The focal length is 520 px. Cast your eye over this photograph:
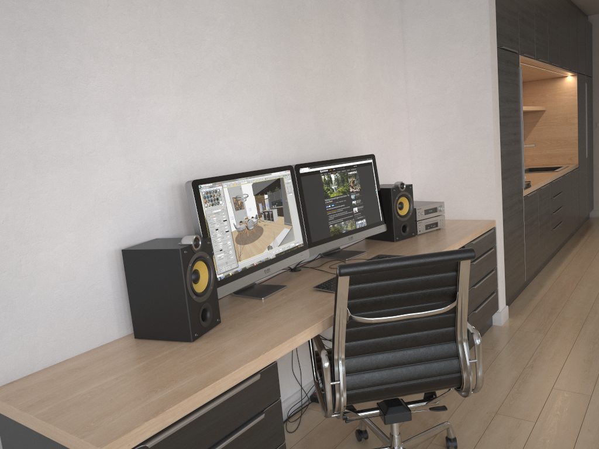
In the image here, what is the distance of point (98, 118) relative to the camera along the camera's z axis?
1.79 metres

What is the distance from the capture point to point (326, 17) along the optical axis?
2.90 m

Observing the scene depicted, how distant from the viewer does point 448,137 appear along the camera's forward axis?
3.62 m

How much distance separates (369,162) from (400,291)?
1.39 meters

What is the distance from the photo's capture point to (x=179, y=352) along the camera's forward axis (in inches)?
66.1

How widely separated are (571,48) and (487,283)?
3.66 meters

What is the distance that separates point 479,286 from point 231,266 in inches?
73.2

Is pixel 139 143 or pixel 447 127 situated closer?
pixel 139 143

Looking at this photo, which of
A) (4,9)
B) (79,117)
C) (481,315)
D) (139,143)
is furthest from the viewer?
(481,315)

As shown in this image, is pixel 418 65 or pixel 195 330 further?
pixel 418 65

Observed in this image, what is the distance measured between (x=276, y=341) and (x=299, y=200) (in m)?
0.98

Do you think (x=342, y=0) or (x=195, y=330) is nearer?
(x=195, y=330)

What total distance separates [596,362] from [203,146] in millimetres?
2494

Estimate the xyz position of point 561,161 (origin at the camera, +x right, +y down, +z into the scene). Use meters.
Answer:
(3.16, -0.76, 6.26)

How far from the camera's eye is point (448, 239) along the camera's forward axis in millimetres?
3042

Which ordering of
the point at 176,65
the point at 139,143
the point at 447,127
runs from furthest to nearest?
the point at 447,127
the point at 176,65
the point at 139,143

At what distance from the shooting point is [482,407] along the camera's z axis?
8.50 feet

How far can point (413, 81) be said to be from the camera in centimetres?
370

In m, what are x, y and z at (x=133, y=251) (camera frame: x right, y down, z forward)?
(-0.57, 0.09, 1.78)

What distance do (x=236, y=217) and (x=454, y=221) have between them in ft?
6.62

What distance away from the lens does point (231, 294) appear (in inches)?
90.9

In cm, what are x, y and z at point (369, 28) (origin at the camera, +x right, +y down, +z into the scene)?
(45, -125, 330)

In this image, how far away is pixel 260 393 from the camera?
62.6 inches
